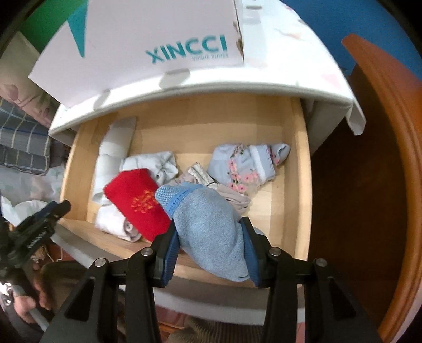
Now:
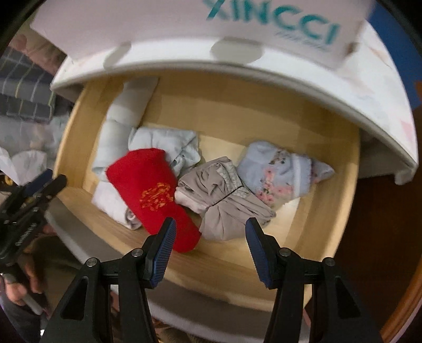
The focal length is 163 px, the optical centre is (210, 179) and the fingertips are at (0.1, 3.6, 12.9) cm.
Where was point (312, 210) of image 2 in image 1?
[286, 190]
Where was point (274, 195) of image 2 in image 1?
[244, 183]
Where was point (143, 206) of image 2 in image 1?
[135, 210]
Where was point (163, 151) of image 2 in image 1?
[147, 169]
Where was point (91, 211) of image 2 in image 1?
[95, 232]
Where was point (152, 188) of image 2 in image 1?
[140, 195]
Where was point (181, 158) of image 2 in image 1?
[162, 173]
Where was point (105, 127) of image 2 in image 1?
[99, 161]
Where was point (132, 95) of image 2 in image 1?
[117, 132]
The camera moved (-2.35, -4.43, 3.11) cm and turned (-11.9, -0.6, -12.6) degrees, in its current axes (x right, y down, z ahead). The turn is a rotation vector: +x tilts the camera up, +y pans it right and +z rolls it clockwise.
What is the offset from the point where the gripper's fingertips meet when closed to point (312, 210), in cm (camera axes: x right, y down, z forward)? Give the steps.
Match in image 1: (286, 190)
Lens distortion: too large to triangulate
Depth ≈ 16.6 cm
Right of the camera ≈ 12.4 cm
Down from the camera ≈ 3.9 cm
Offset = (right, down, depth) - fingertips = (12.4, 3.9, 16.6) - (0.1, 3.6, 12.9) = (12.3, 0.3, 3.7) cm
If I closed now, would that point be between the fingertips? no
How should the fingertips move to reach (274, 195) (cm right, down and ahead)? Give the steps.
Match in image 1: (244, 183)
Lens distortion: small
Corrected for the turn = (244, 183) rotated by (11.9, 0.6, 12.6) degrees = (248, 157)
Parallax in y = 157 - 195 = -38 px
Pixels from centre = 157 - 179 = -22 px
Depth = (focal length × move down - pixels from centre × move ahead) / parallax = (163 × (-4.43) - (-22) × 3.11) / (-38) = (-722.09 - (-68.42)) / (-38) = -653.67 / (-38) = 17.2 cm
Right of the camera ≈ 7.3 cm
Down from the camera ≈ 1.9 cm
Offset = (right, down, depth) - fingertips = (7.3, 1.9, 17.2) - (0.1, 3.6, 12.9) = (7.2, -1.7, 4.3) cm
If I closed now, would that point be between the fingertips? no
